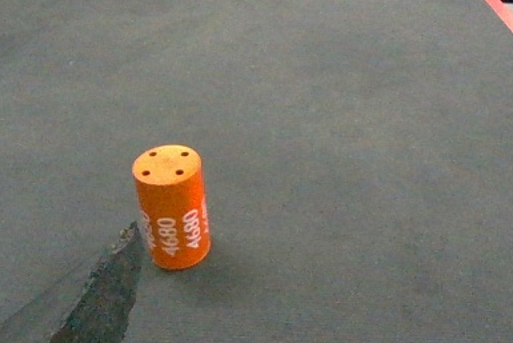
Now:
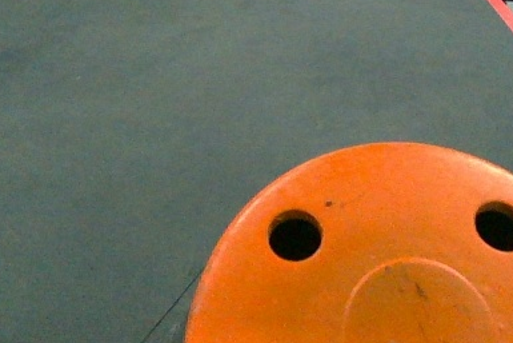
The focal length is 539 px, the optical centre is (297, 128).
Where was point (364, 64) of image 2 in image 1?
[357, 53]
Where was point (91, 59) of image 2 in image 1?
[84, 46]
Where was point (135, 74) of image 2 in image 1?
[128, 60]
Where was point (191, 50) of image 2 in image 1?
[184, 38]
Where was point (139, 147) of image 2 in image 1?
[131, 129]
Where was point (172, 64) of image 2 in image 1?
[165, 51]
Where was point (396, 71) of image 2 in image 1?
[389, 60]
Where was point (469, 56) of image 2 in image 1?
[462, 46]
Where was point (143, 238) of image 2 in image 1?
[134, 214]
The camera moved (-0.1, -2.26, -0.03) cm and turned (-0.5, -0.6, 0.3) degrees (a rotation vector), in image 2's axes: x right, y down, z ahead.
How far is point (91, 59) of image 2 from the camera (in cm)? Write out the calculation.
In image 1: (84, 46)
Lens distortion: small
Without the rotation = (84, 46) rotated by (0.5, 0.6, -0.3) degrees = (90, 43)
Shift in y = 43 − 59 = -16 px
Pixels from centre = 43 − 128 = -85 px
Depth = (focal length × move down − pixels from centre × move ahead) ÷ shift = (539 × (-2.26) − (-85) × (-0.03)) ÷ (-16) = (-1218.14 − 2.55) ÷ (-16) = -1220.69 ÷ (-16) = 76.3 cm
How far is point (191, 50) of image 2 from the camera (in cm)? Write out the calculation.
In image 1: (184, 38)
Lens distortion: small
Without the rotation = (184, 38) rotated by (0.5, 0.6, -0.3) degrees = (189, 34)
Shift in y = 34 − 50 = -16 px
Pixels from centre = 34 − 128 = -94 px
Depth = (focal length × move down − pixels from centre × move ahead) ÷ shift = (539 × (-2.26) − (-94) × (-0.03)) ÷ (-16) = (-1218.14 − 2.82) ÷ (-16) = -1220.96 ÷ (-16) = 76.3 cm
